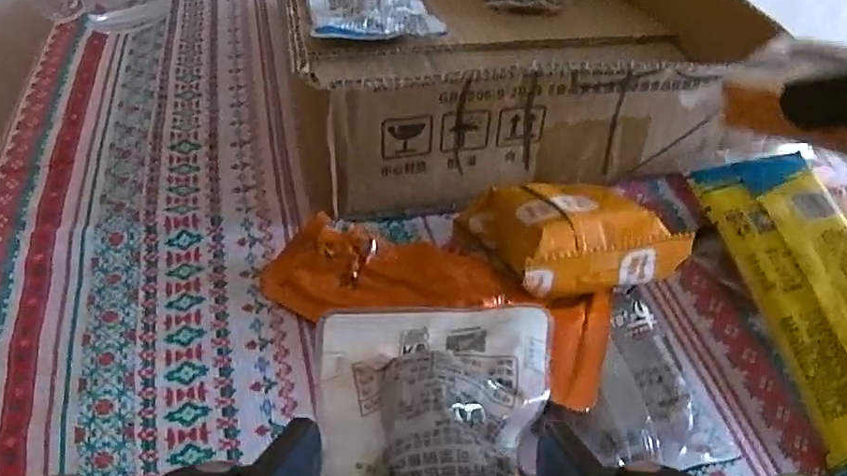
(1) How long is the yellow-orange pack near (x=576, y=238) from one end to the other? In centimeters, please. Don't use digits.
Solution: eight centimetres
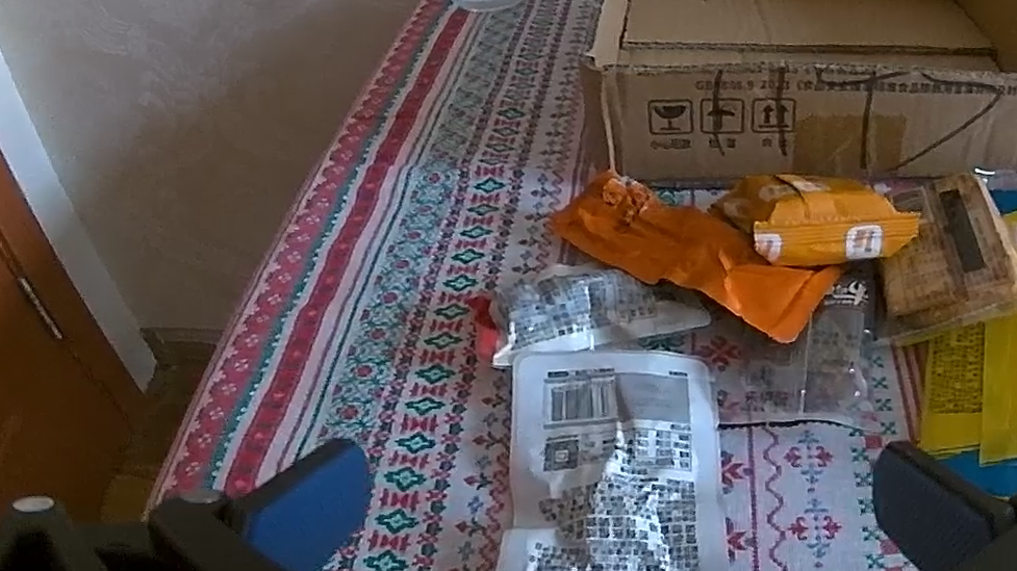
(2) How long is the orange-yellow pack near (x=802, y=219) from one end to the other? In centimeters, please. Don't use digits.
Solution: eight centimetres
